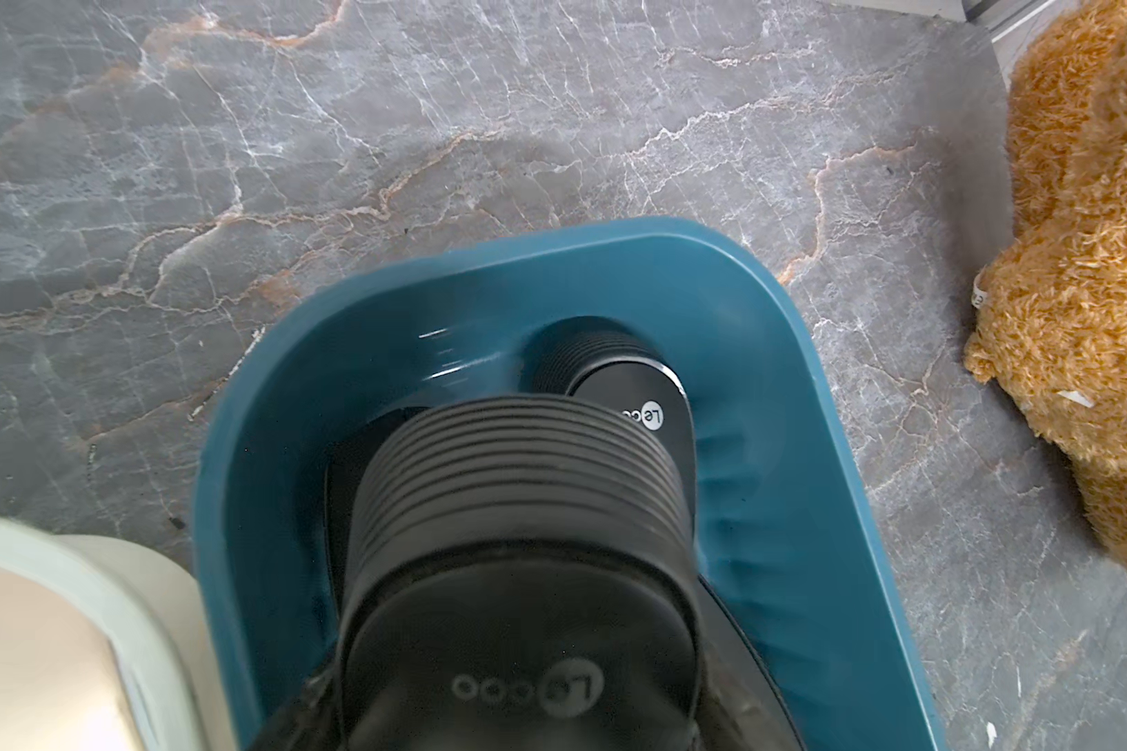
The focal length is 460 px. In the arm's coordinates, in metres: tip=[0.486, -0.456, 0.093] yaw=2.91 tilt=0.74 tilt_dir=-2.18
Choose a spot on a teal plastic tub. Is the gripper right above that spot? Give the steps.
Teal plastic tub: at (417, 334)
Going straight down, the gripper lands at: (454, 594)
Offset right in the picture: about -0.021 m
Offset up in the picture: about 0.071 m
Picture right, in the arm's axes = (cos(yaw), sin(yaw)) = (cos(2.91), sin(2.91)) = (-0.973, 0.230)
Picture up, in the arm's axes = (-sin(yaw), cos(yaw)) = (-0.230, -0.973)
Move = offset right * picture right + offset up * picture up = -0.021 * (-0.973, 0.230) + 0.071 * (-0.230, -0.973) = (0.004, -0.074) m
Goal = tip + move = (0.486, -0.456) + (0.004, -0.074) = (0.490, -0.530) m
Distance to move = sqrt(0.004^2 + (-0.074)^2) = 0.074 m
Lined up (within 0.02 m)? 0.074 >= 0.02, so no
